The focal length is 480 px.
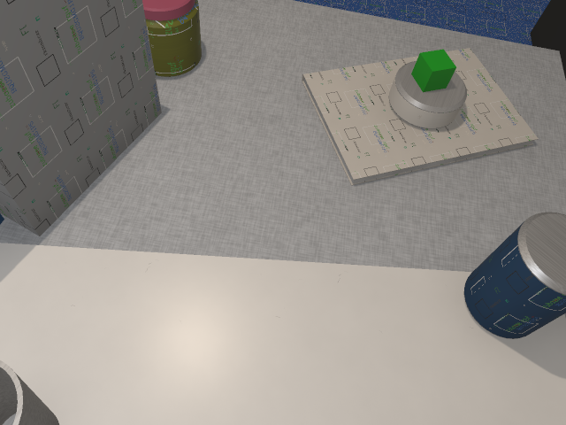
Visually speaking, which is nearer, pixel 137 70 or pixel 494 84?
pixel 137 70

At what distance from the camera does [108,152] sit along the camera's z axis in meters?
0.490

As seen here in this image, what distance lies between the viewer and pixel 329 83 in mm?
585

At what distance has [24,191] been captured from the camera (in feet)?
1.330

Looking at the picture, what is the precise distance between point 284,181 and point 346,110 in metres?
0.125

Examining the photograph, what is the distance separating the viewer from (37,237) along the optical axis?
1.487ft

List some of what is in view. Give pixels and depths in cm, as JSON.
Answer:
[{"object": "cube", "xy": [433, 70], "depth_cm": 51.6}, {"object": "can", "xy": [522, 279], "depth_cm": 37.0}, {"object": "book", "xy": [400, 142], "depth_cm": 54.4}]

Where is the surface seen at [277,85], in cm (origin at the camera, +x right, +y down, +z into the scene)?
(-0.7, -15.8, 59.1)

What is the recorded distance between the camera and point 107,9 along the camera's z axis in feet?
1.291

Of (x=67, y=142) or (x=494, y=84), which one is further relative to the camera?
(x=494, y=84)

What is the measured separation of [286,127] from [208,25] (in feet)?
0.660

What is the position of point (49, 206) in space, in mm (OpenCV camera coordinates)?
(-218, -5, 445)

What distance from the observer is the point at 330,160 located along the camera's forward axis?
53.6 cm

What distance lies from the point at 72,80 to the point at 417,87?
1.192 feet

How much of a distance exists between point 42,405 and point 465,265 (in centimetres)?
39.1

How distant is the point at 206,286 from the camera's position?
0.441 meters

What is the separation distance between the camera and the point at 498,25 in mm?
1951

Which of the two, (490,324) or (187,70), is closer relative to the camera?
(490,324)
